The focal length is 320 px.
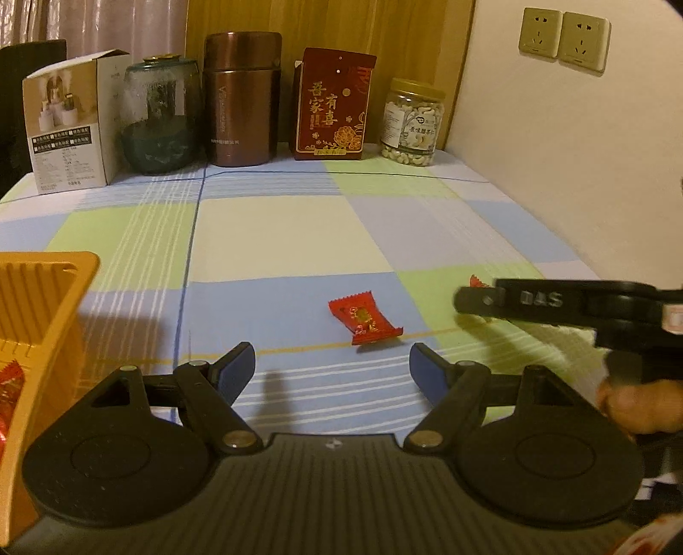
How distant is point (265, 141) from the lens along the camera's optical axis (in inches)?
16.64

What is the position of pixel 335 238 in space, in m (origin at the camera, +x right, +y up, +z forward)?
(0.002, 0.031, 0.304)

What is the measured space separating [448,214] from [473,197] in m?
0.097

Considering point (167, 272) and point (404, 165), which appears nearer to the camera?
point (167, 272)

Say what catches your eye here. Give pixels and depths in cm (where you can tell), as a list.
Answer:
- orange plastic tray (47, 299)
- flat red foil-wrapped candy (365, 321): 20.1 cm

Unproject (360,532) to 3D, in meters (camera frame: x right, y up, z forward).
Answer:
(0.004, -0.041, 0.037)

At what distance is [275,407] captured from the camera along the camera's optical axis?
164 millimetres

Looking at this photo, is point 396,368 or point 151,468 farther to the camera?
point 396,368

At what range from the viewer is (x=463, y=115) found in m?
0.546

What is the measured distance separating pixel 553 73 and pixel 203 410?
1.801 feet

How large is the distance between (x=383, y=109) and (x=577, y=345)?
1.602ft

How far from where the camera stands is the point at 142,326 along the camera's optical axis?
7.64 inches

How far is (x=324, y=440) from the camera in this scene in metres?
0.060

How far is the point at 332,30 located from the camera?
1.358 ft

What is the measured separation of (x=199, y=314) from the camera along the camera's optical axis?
0.695 ft

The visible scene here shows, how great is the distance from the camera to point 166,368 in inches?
6.80

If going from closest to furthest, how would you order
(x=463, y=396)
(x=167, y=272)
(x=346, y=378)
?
1. (x=463, y=396)
2. (x=346, y=378)
3. (x=167, y=272)

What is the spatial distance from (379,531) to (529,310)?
13.7 centimetres
